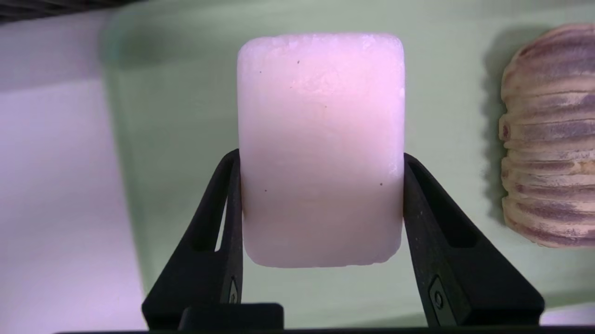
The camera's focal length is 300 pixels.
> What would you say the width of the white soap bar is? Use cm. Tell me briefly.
Maybe 6.3 centimeters.
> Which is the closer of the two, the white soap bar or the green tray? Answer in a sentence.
Pretty sure it's the white soap bar.
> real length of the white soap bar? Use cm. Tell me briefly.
Approximately 8.9 centimeters.
